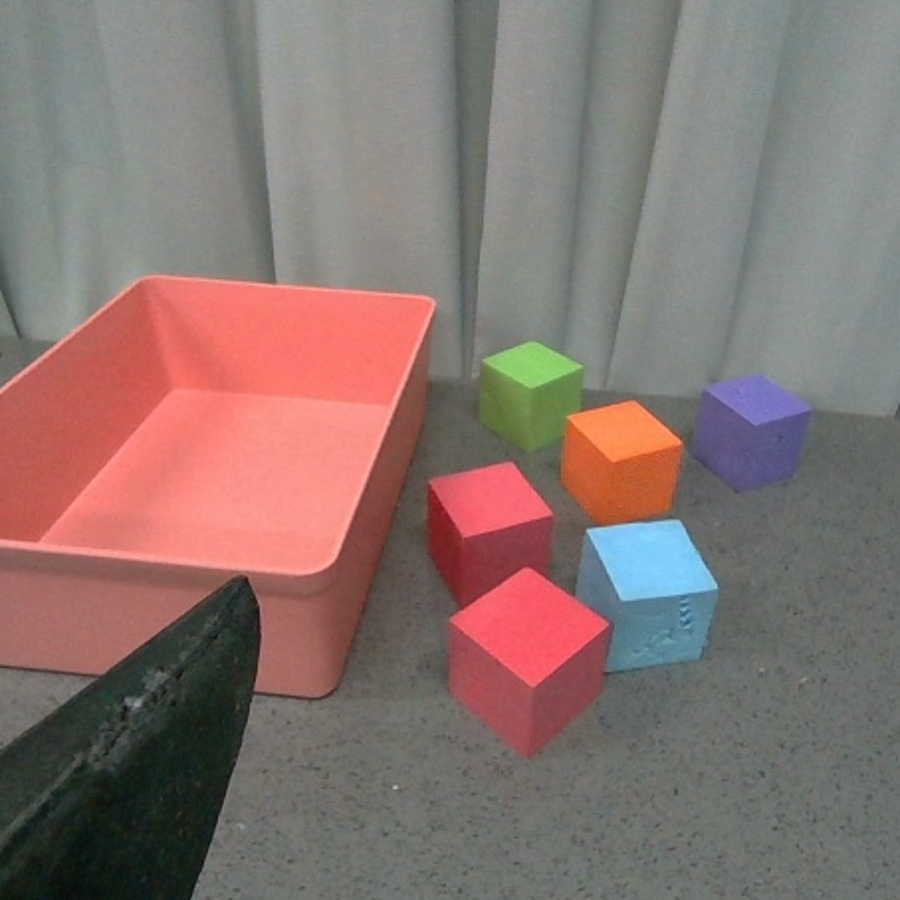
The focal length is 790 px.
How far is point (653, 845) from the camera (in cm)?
36.8
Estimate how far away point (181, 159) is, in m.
0.650
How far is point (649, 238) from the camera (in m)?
0.632
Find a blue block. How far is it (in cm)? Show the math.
Pixel: (645, 579)
Edges: (636, 524), (656, 663)
Span in the image = √((656 - 636)² + (663 - 524)²) = 140 px
True span ≈ 8.0 cm
Depth = focal length · true span / span in the image = 790 · 8.0 / 140 = 45.1 cm
